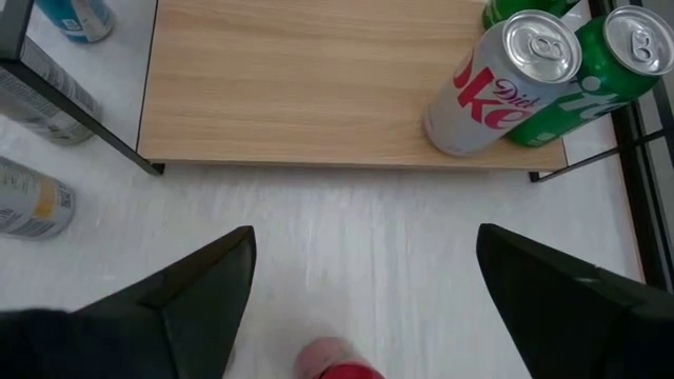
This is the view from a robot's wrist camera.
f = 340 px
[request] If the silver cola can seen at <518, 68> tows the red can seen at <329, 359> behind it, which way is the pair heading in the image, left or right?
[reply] right
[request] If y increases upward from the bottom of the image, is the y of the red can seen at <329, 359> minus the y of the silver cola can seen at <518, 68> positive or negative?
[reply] negative
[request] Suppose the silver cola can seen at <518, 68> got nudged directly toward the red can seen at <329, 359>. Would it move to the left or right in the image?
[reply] left
